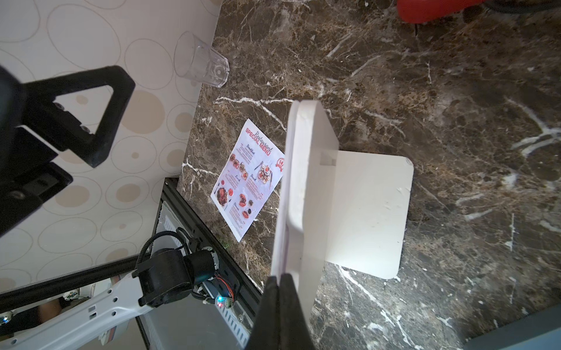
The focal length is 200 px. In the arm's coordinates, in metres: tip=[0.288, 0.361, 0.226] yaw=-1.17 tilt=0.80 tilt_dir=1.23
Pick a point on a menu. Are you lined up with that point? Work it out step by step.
Menu: pixel (252, 171)
Spot straight below the gripper: (373, 221)
Error right in the image ~ -0.230 m
Error up in the image ~ 0.066 m
Image right, in the arm's axes = (cos(yaw), sin(yaw)) = (cos(-1.17), sin(-1.17)) = (0.390, -0.921)
Image up, in the arm's axes = (-sin(yaw), cos(yaw)) = (0.921, 0.390)
Move = error right * image right + error up * image up = -0.230 * (0.390, -0.921) + 0.066 * (0.921, 0.390) = (-0.029, 0.238) m
Target = tip + move = (0.288, 0.361) + (-0.029, 0.238) = (0.259, 0.599) m
Length of the move = sqrt((-0.029)**2 + 0.238**2) = 0.240 m
Lined up (within 0.02 m)? 0.240 >= 0.02, so no
